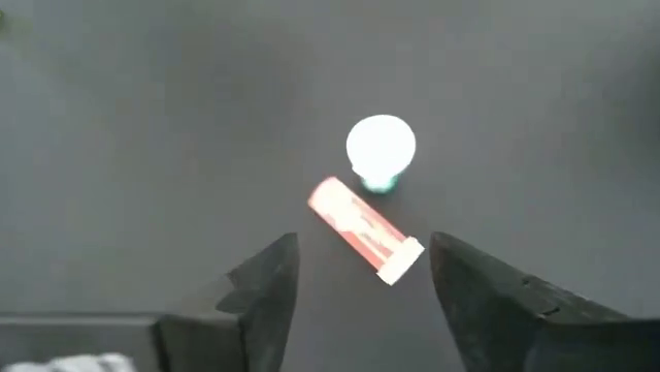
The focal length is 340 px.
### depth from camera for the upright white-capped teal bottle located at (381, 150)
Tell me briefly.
Looks like 14.1 cm.

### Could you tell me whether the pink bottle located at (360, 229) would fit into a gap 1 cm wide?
No

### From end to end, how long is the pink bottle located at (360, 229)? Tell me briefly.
It measures roughly 6.8 cm.

